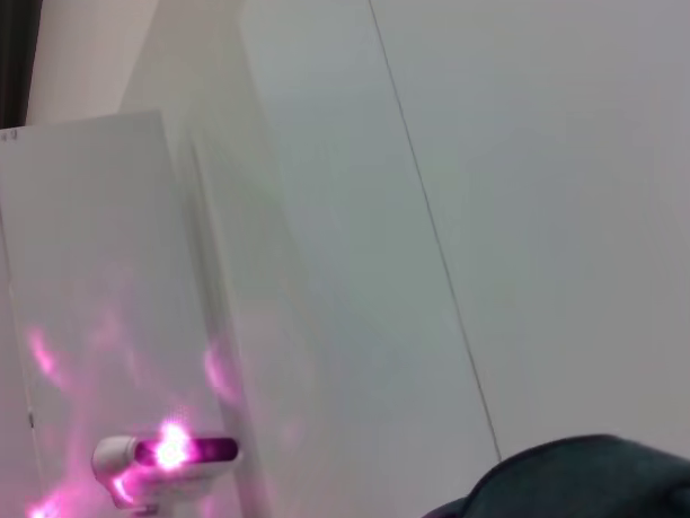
(1) For this image, determine the depth of the surface at (200, 18). Give it in m.
Solution: approximately 1.28 m
(2) Distance of the surface at (442, 128) from the lens? Give it in m.
Solution: approximately 0.74 m
(3) How far does the surface at (138, 88) lie from the point of view of this shot? Give it in m.
Solution: approximately 1.70 m
(4) What's the extra depth of the surface at (71, 220) beyond the surface at (365, 44)? Give it in m.
Solution: approximately 0.60 m
(5) For the surface at (54, 47) and the surface at (315, 81), which is farther from the camera?
Solution: the surface at (54, 47)
(6) Please give distance of the surface at (138, 88) from the surface at (200, 18). Give it in m.
Solution: approximately 0.49 m
(7) In the actual world, the surface at (365, 44) is how far from the surface at (54, 47)? Give it in m.
Solution: approximately 2.02 m
